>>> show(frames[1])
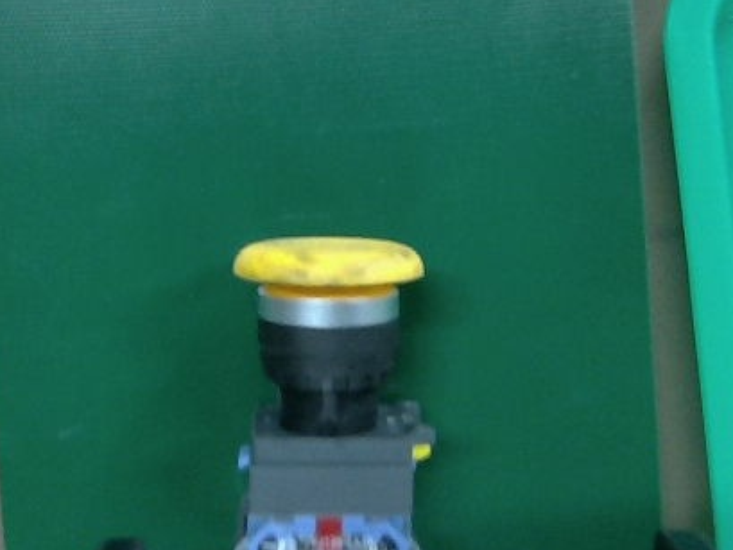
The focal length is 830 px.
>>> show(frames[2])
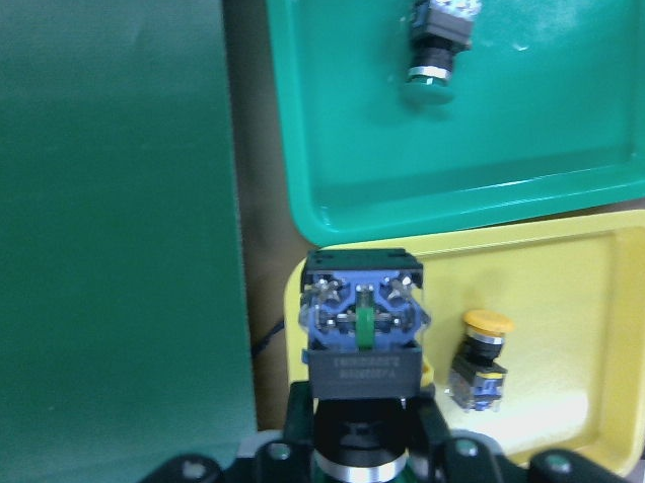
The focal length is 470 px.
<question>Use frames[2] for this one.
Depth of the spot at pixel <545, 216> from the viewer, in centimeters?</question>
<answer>about 38.2 cm</answer>
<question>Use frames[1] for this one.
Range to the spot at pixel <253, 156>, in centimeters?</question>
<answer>about 18.1 cm</answer>
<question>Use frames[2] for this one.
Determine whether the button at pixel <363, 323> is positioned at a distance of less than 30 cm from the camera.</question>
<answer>yes</answer>
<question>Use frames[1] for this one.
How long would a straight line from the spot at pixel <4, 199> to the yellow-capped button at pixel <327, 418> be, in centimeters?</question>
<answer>about 8.4 cm</answer>
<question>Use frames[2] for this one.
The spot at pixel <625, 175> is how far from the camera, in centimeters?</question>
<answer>about 38.8 cm</answer>
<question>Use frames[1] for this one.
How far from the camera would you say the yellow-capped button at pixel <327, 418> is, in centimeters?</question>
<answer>about 16.6 cm</answer>
